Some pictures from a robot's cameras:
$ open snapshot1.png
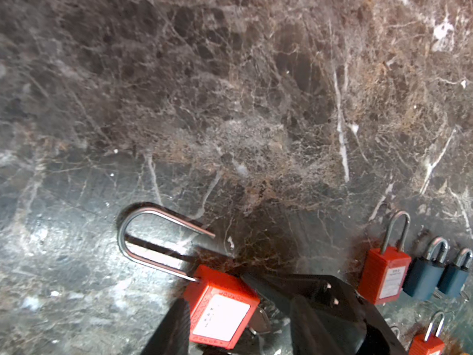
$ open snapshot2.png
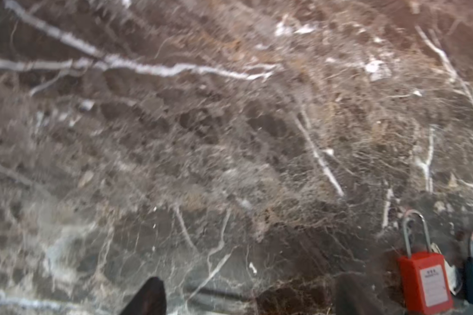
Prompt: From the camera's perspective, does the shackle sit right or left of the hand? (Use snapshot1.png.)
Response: Left

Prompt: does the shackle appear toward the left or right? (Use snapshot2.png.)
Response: Right

